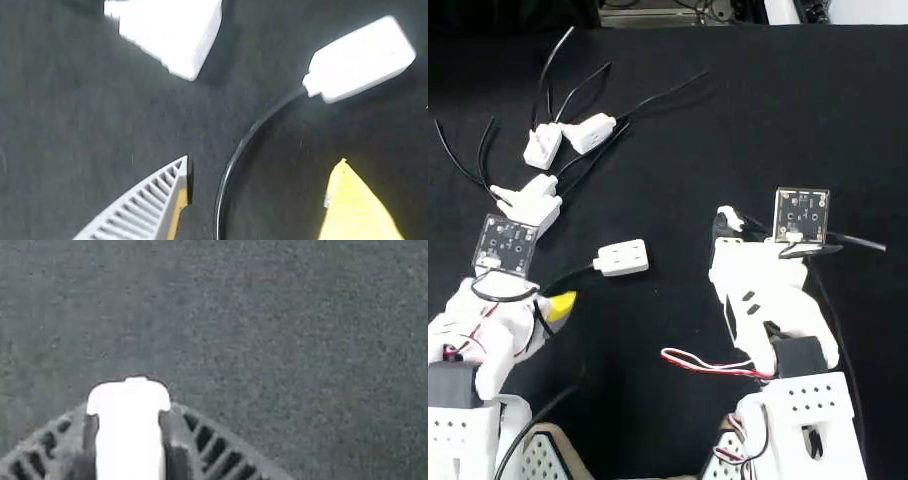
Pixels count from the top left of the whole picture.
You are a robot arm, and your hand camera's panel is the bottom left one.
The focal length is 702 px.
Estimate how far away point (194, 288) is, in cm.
25.5
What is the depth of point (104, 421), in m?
0.131
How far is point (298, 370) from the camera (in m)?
0.229
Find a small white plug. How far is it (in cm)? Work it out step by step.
Position in the image: (126, 477)
Endpoints: (95, 462), (164, 456)
Apparent size = sqrt((164 - 95)^2 + (462 - 456)^2) = 69 px
Real size ≈ 1.2 cm
Depth = focal length * real size / apparent size = 702 * 1.2 / 69 = 12.2 cm
